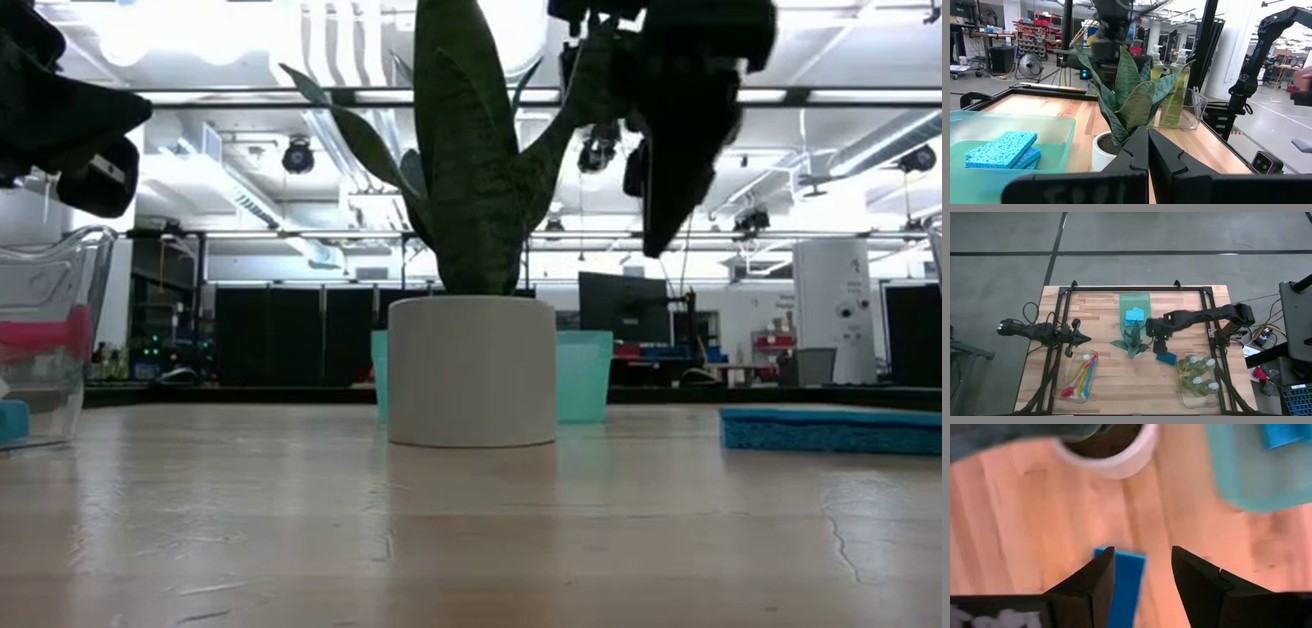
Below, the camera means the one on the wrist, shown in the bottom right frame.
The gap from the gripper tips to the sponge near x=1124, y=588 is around 13.0 cm.
